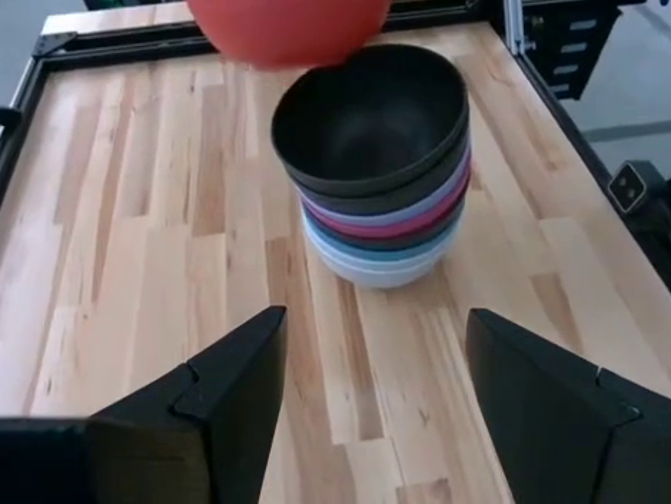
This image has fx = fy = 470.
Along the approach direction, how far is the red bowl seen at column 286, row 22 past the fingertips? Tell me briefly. Approx. 229 mm.
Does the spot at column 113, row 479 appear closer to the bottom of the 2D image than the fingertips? Yes.
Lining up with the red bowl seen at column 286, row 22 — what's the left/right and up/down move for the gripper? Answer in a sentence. The move is 47 mm to the left and 92 mm up.
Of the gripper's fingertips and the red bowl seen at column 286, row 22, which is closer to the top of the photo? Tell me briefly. The red bowl seen at column 286, row 22 is nearer the top of the photo than the gripper's fingertips.
